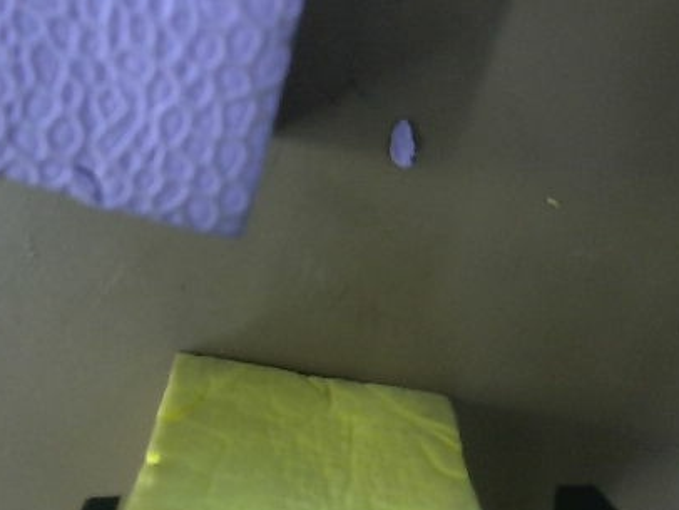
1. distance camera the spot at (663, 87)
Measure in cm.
15.2 centimetres
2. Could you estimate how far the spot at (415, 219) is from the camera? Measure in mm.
157 millimetres
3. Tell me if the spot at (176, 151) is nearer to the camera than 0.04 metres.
no
